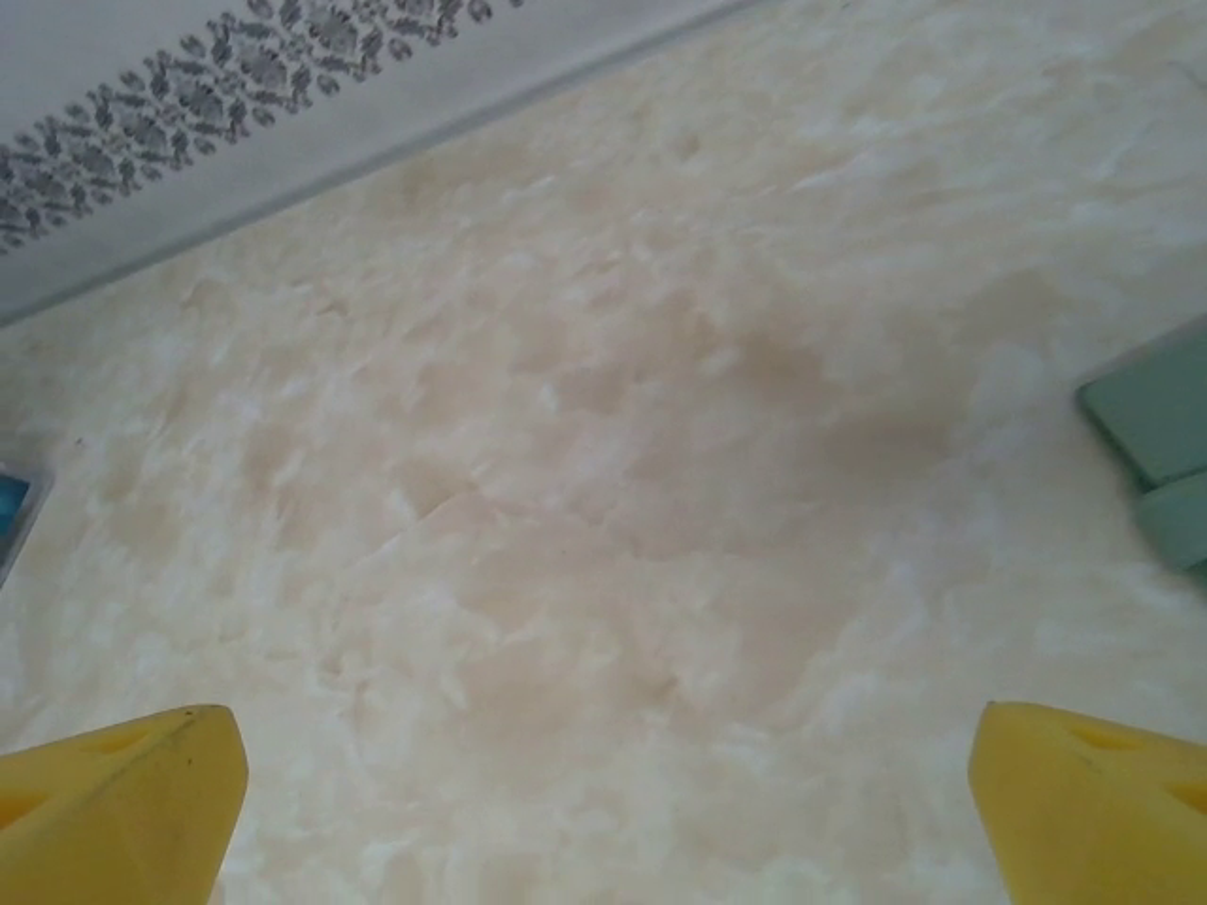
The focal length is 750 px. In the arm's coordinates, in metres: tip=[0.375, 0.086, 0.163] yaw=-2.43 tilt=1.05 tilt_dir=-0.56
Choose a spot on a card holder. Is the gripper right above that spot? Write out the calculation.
Card holder: at (1157, 417)
Where the gripper would land: (845, 824)
Error right in the picture ≈ 0.107 m
Error up in the picture ≈ 0.101 m
Picture right, in the arm's axes = (cos(yaw), sin(yaw)) = (cos(-2.43), sin(-2.43)) = (-0.757, -0.653)
Picture up, in the arm's axes = (-sin(yaw), cos(yaw)) = (0.653, -0.757)
Move = error right * picture right + error up * picture up = 0.107 * (-0.757, -0.653) + 0.101 * (0.653, -0.757) = (-0.015, -0.146) m
New position = tip + move = (0.375, 0.086) + (-0.015, -0.146) = (0.360, -0.060) m
Distance to move = sqrt((-0.015)^2 + (-0.146)^2) = 0.147 m
Lined up (within 0.02 m)? 0.147 >= 0.02, so no
